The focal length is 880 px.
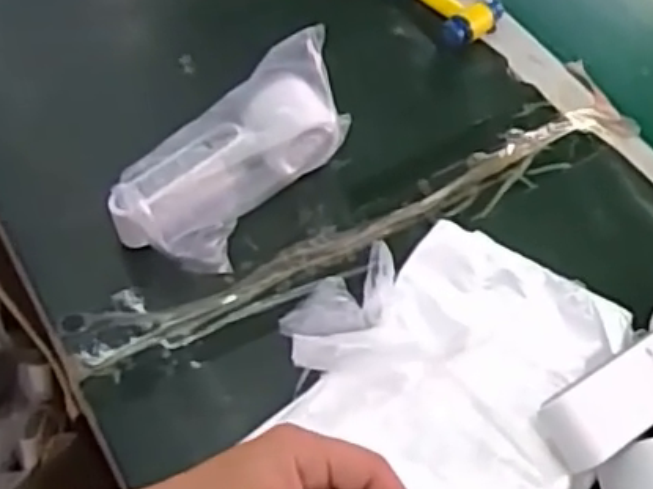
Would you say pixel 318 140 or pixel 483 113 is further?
pixel 483 113

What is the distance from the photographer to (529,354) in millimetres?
500

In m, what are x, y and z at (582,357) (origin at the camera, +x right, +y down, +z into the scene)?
(0.147, 0.065, 0.498)

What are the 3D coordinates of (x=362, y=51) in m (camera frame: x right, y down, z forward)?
(0.030, -0.157, 0.710)

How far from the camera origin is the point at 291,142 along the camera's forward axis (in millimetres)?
603

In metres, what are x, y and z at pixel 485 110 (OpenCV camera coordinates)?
(0.124, -0.104, 0.677)

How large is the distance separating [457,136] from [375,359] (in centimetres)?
24.3

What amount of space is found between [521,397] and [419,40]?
34.6 cm

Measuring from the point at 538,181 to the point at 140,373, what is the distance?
11.98 inches

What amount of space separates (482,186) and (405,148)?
2.59 inches

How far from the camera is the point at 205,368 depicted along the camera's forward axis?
54.7cm

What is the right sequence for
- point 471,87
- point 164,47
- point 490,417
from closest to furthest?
point 490,417, point 471,87, point 164,47

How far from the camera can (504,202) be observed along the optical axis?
61.7 cm

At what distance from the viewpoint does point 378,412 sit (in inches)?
18.48

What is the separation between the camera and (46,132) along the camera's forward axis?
2.622 feet

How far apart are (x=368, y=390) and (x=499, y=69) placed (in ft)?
1.115

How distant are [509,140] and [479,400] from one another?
0.243 meters

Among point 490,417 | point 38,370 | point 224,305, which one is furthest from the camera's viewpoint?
point 38,370

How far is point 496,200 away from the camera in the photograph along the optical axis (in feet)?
2.030

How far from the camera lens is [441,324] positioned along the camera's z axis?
1.686 ft

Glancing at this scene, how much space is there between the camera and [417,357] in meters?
0.478

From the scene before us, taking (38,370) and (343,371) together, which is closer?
(343,371)

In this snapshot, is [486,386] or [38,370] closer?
[486,386]
